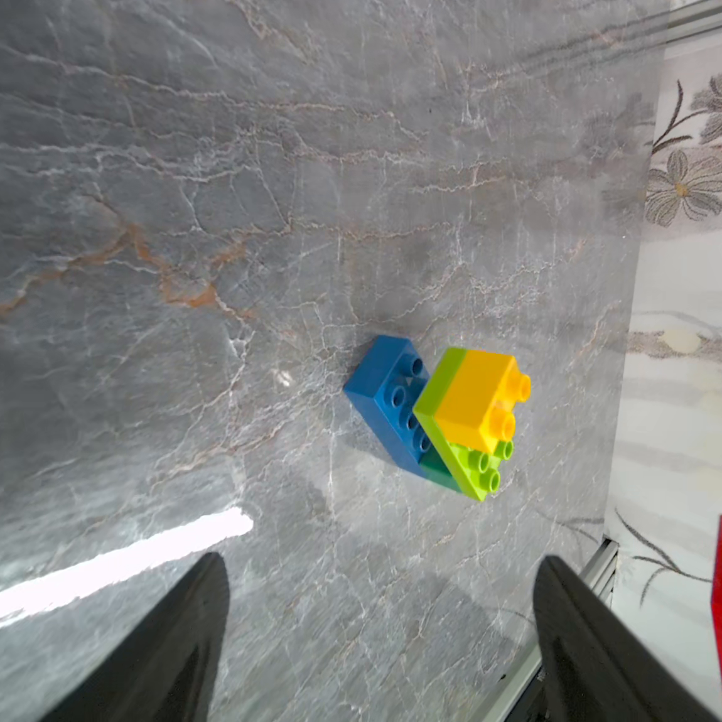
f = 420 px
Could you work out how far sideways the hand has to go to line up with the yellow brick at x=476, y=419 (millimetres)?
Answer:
I need to move sideways to line up with the yellow brick at x=476, y=419, and the move is 35mm right.
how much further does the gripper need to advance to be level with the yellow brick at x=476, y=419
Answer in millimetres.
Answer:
Moving straight along its axis, the tool tip reaches the level of the yellow brick at x=476, y=419 after 57mm.
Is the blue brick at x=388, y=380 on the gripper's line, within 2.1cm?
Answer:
Yes
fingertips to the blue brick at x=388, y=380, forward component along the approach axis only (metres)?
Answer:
Along the tool axis, the blue brick at x=388, y=380 sits beyond the tool tip by 0.093m.
